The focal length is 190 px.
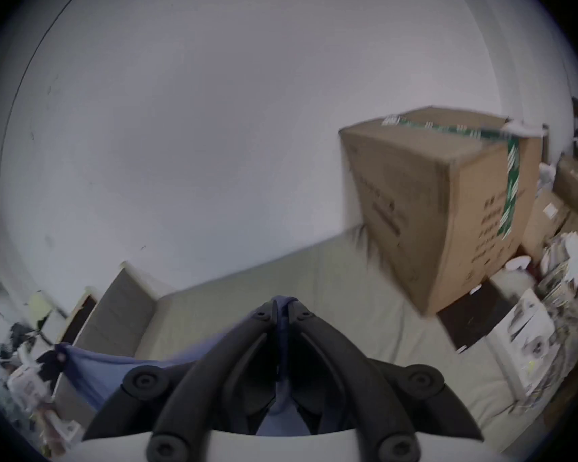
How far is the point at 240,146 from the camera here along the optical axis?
0.742m

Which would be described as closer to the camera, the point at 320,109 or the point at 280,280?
the point at 320,109

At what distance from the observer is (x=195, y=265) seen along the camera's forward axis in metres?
1.048

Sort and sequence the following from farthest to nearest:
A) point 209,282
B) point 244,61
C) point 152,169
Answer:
point 209,282 > point 152,169 > point 244,61

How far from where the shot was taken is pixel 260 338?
0.244 ft

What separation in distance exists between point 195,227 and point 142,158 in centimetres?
45.3

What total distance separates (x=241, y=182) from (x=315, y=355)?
83.8 centimetres

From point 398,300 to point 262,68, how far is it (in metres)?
1.018

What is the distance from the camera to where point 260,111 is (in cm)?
67.3

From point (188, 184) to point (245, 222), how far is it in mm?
337

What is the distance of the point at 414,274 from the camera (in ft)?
1.636

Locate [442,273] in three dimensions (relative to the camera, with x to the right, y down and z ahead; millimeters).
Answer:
(369, 105, 359)

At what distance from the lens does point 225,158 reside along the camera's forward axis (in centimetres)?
76.4

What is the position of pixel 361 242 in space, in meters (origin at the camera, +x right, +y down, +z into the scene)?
(0.352, 0.058, 0.888)

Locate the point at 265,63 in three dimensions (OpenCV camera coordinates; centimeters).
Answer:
(-8.4, -66.3, 56.2)

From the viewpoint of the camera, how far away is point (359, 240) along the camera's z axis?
904 mm

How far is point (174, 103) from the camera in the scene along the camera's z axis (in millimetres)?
604

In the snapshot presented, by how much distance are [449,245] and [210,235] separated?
98.7 cm

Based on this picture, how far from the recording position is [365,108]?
67.9cm

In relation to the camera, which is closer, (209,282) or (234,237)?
(234,237)

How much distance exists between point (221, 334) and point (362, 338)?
0.595 m

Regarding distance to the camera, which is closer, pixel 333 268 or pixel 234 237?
pixel 333 268

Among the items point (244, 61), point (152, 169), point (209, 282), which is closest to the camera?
point (244, 61)
